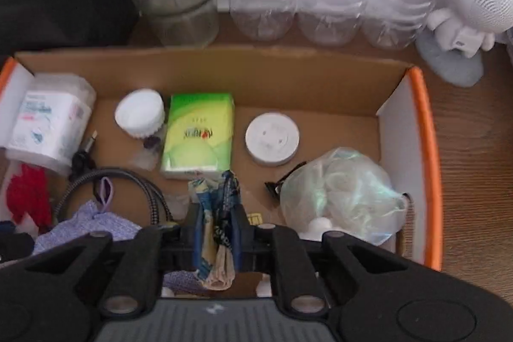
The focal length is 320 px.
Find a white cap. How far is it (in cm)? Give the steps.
Position in the image: (140, 113)
Edges: (124, 130), (159, 95)
Size in pixels = sqrt((159 - 124)**2 + (130 - 95)**2) = 49 px
True size ~ 4.1 cm
Distance = focal length * true size / size in pixels = 320 * 4.1 / 49 = 26.8 cm
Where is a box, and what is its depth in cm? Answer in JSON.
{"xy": [369, 105], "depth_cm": 22.5}
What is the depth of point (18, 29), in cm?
22.1
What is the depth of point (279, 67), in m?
0.209
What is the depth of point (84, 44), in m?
0.245
